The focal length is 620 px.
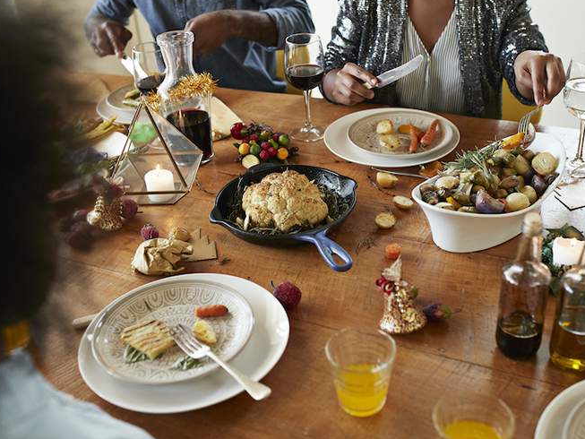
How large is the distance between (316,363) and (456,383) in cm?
21

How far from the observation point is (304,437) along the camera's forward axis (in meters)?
0.82

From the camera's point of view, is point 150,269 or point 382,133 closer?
point 150,269

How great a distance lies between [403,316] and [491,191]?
36 cm

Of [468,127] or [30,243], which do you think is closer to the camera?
[30,243]

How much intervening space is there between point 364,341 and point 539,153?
63 cm

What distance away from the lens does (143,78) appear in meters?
1.72

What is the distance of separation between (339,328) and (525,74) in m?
1.01

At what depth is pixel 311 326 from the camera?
102 centimetres

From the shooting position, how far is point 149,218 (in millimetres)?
1402

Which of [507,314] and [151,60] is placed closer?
[507,314]

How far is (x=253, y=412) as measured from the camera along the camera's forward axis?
0.87 meters

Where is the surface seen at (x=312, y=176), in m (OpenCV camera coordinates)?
(0.05, -0.10, 1.42)

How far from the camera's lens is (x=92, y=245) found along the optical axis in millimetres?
1115

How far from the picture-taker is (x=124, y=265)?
123cm

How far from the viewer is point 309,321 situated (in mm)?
1037

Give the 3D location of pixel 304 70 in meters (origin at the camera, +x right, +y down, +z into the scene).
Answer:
(0.03, -0.40, 1.66)

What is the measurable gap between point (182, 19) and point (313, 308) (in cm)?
179

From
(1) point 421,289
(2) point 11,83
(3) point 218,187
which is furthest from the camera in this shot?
(3) point 218,187

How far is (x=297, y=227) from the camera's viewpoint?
1245 mm

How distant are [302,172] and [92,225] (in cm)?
47

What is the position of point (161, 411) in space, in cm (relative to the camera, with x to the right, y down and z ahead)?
(-18, 26, 85)

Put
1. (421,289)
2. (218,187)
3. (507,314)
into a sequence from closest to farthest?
(507,314) → (421,289) → (218,187)
